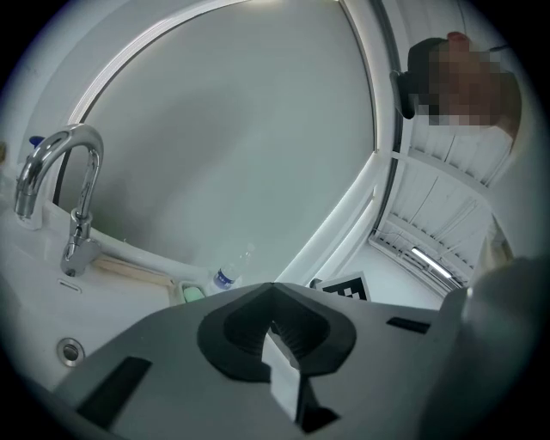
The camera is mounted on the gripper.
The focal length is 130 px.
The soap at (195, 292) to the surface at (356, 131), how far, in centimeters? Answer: 134.3 centimeters
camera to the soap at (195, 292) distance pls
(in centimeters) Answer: 30.0 centimeters
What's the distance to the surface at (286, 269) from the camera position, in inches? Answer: 45.8 inches
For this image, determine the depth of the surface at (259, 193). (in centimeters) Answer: 60.0 centimeters
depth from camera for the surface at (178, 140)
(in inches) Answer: 12.3 inches
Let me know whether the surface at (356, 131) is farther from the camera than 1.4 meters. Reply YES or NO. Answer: NO
